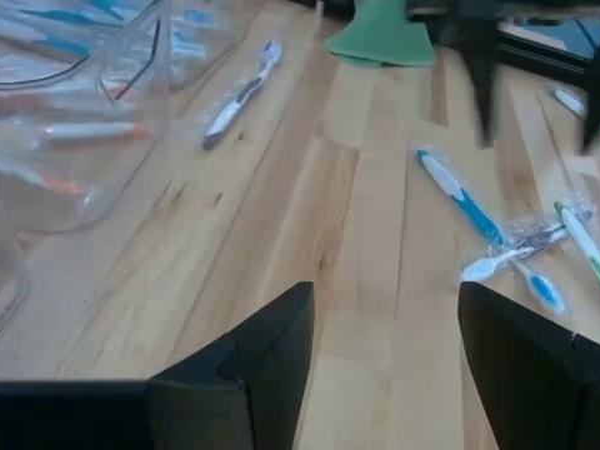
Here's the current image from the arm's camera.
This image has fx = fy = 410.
Input: L/R offset to the blue toothbrush at (541, 286) from the tips (mm)? A rough figure will do.
Output: right by 123mm
Input: How far is the blue toothbrush at (541, 286) from where the picture was taken (mm)? A rough figure will do.
Output: 292mm
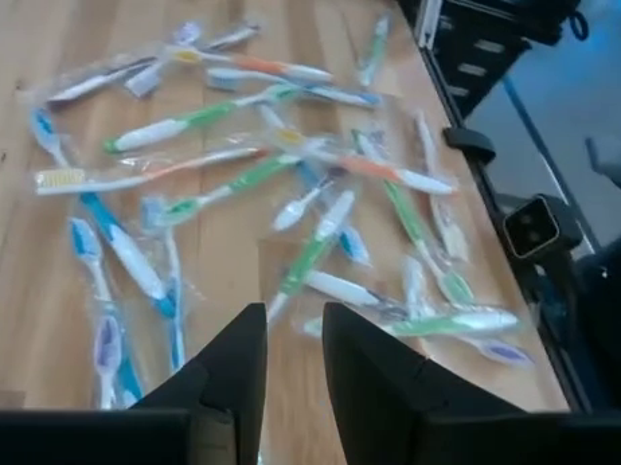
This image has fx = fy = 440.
Input: L/R offset to the blue-and-white toothbrush at (113, 230) from the tips (mm)? A rough figure will do.
Output: left by 106mm
Input: How far is the blue-and-white toothbrush at (113, 230) from where the picture was taken (mm)? A rough figure will do.
Output: 280mm
